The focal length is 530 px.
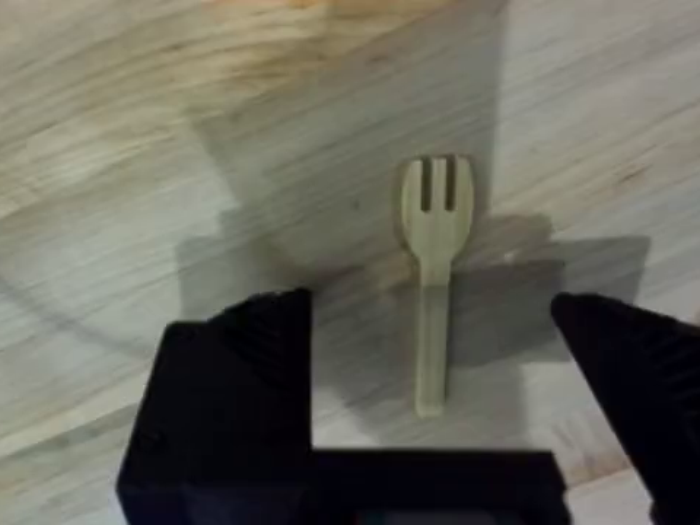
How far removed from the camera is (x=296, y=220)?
7.68 inches

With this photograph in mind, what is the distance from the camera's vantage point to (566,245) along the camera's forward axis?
211mm

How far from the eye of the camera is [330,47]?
173mm

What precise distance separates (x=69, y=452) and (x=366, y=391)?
0.443 feet

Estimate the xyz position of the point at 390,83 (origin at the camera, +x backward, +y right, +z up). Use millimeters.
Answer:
(-179, 13, 60)

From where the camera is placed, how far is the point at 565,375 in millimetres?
237

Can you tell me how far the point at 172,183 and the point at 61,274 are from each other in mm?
57

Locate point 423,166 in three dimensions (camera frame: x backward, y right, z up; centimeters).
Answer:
(-19.2, 2.6, 3.4)

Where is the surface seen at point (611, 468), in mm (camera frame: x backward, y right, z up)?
(-263, 125, -99)

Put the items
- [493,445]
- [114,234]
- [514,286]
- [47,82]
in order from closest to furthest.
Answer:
[47,82]
[114,234]
[514,286]
[493,445]

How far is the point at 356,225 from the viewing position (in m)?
0.20

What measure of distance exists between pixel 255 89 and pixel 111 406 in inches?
5.71

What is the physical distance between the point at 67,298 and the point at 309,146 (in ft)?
0.36

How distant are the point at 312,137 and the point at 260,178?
0.077ft

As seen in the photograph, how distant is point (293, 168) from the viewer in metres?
0.19

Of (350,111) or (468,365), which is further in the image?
(468,365)

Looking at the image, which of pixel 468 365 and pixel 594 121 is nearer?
pixel 594 121

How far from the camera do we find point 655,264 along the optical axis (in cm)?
21.9

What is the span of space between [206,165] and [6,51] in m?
0.07

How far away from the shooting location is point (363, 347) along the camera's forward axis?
221mm

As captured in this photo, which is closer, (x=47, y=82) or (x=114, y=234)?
(x=47, y=82)

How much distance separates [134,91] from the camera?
0.17m

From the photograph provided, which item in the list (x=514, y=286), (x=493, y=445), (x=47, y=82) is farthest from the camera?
(x=493, y=445)
